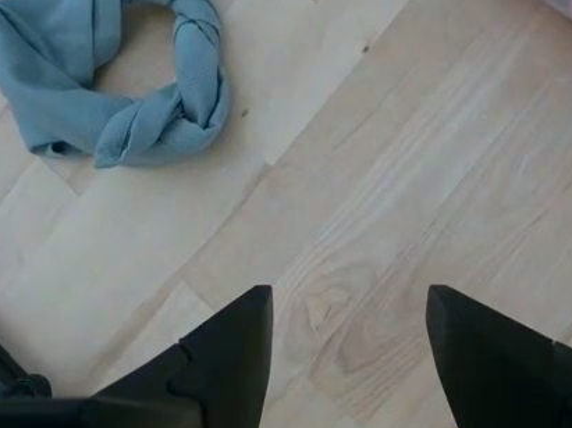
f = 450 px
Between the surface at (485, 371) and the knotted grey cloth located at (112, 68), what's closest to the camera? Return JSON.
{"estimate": "surface at (485, 371)"}
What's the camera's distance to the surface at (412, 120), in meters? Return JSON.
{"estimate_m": 0.264}
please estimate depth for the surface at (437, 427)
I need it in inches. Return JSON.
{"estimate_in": 9.4}
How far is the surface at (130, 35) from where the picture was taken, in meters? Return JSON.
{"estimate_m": 0.315}
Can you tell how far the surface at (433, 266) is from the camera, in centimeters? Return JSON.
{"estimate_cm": 25.1}
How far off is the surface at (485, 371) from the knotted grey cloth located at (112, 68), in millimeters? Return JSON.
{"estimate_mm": 311}
